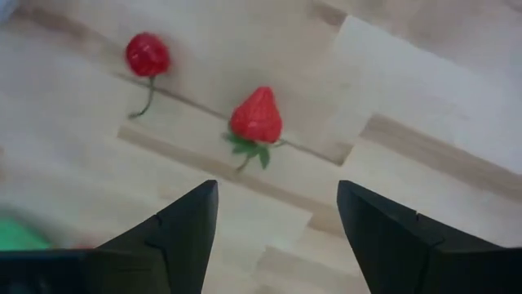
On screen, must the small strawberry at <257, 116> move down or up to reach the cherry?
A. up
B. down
A
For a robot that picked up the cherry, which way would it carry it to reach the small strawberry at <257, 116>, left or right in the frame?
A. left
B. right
B
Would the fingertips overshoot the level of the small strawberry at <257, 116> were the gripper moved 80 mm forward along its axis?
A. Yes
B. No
A
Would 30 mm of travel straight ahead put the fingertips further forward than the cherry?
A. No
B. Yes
A
